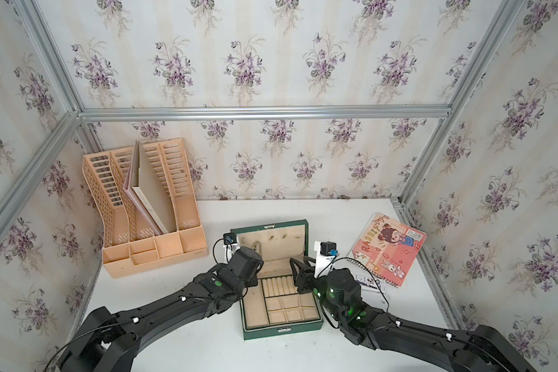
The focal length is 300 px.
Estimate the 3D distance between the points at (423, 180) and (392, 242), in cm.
28.8
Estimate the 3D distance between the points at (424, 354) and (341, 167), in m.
0.792
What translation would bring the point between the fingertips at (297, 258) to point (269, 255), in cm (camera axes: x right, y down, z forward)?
-7.4, -0.1, 8.3
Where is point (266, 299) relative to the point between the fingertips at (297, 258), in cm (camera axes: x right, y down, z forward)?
-8.4, 12.6, 5.6
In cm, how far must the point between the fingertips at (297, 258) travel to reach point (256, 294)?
18.2
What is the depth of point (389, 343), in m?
0.581
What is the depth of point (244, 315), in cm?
86.0
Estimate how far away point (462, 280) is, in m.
0.966
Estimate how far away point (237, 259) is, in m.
0.651
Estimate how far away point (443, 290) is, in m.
1.030
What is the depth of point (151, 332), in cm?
47.1
